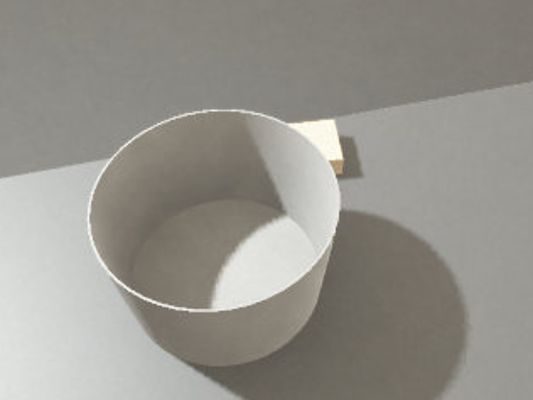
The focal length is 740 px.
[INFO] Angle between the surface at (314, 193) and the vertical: 7°
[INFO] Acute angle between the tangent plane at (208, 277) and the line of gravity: 90°
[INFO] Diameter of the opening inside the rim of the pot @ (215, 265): 7.5 inches
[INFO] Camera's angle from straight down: 38°
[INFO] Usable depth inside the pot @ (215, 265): 4.2 inches
